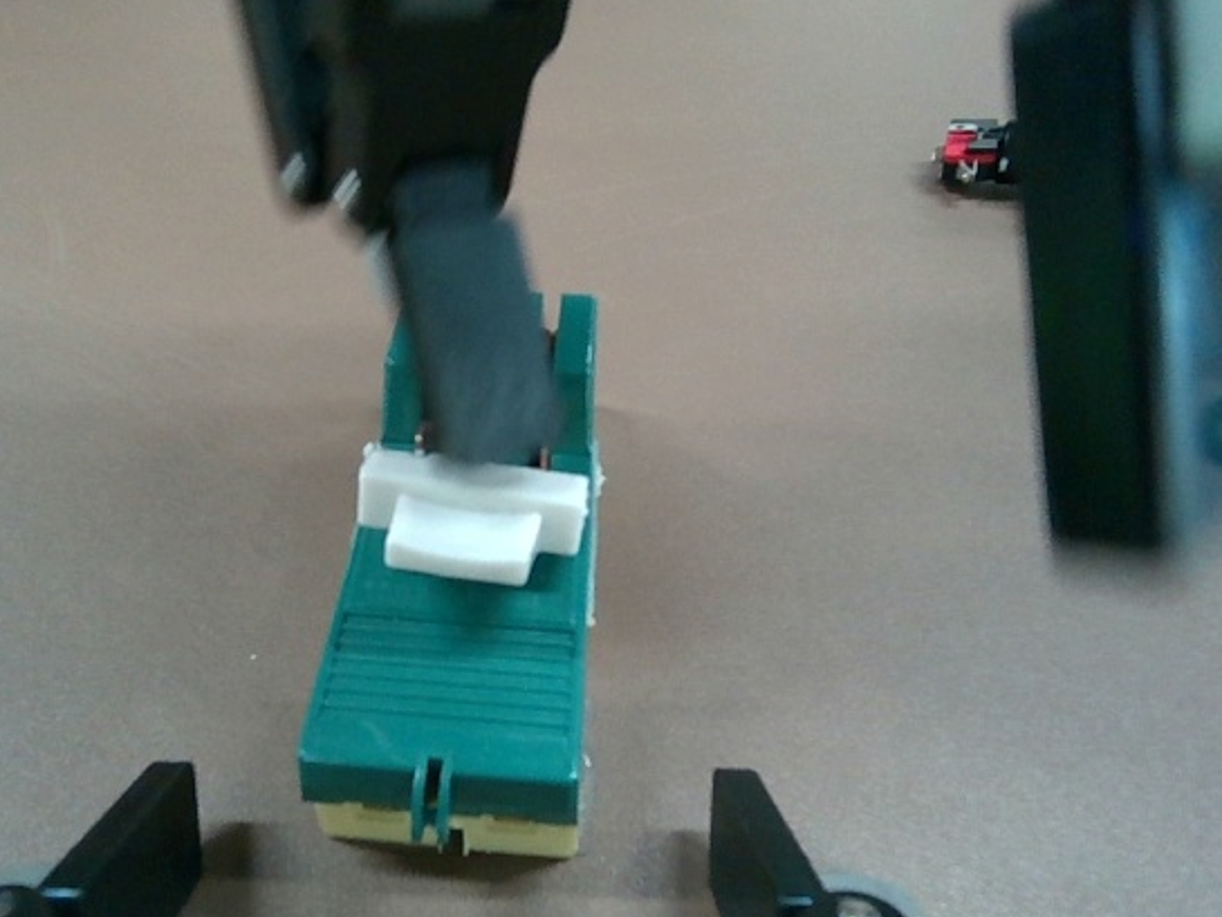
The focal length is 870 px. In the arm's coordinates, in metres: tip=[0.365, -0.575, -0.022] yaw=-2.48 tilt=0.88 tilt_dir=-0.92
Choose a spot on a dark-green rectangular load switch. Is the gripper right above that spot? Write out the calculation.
Dark-green rectangular load switch: at (454, 707)
Going straight down, the gripper lands at: (456, 818)
Error right in the image ≈ 0.001 m
Error up in the image ≈ 0.000 m
Image right, in the arm's axes = (cos(yaw), sin(yaw)) = (cos(-2.48), sin(-2.48)) = (-0.789, -0.614)
Image up, in the arm's axes = (-sin(yaw), cos(yaw)) = (0.614, -0.789)
Move = error right × image right + error up × image up = 0.001 × (-0.789, -0.614) + 0.000 × (0.614, -0.789) = (-0.001, -0.001) m
Target = tip + move = (0.365, -0.575) + (-0.001, -0.001) = (0.364, -0.576) m
Length of the move = √((-0.001)² + (-0.001)²) = 0.001 m
Lined up (within 0.02 m)? 0.001 < 0.02, so yes
